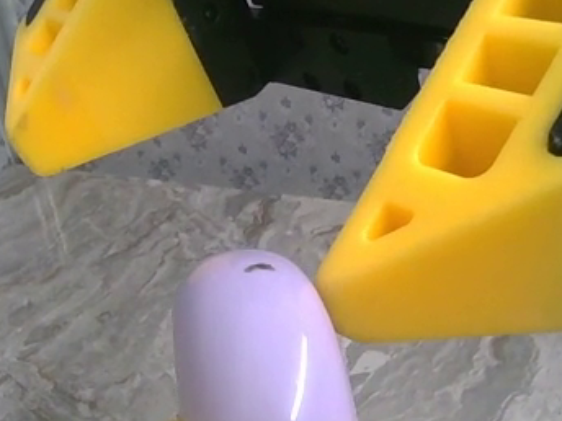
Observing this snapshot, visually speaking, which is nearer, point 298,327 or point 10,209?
point 298,327

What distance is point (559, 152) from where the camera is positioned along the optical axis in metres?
0.075

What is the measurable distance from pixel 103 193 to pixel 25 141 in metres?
0.612

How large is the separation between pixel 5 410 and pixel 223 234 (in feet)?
0.884

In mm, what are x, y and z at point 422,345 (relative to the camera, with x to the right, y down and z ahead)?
(114, 109, 516)

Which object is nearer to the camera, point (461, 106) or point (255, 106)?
point (461, 106)

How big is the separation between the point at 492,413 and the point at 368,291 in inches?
16.42

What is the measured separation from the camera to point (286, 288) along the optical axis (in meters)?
0.077

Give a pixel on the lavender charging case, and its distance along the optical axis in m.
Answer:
(262, 377), 0.069 m

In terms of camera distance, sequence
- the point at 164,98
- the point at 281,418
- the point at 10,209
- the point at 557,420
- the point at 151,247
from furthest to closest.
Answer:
the point at 10,209
the point at 151,247
the point at 557,420
the point at 164,98
the point at 281,418

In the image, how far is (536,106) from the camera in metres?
0.079

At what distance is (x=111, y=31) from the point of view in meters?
0.158

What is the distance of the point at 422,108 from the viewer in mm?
89

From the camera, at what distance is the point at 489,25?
3.48 inches

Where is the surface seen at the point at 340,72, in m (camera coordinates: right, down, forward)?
(0.016, -0.038, 0.180)

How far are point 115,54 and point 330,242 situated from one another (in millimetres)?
494

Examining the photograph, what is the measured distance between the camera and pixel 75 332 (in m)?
0.548

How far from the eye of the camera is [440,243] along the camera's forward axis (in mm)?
80
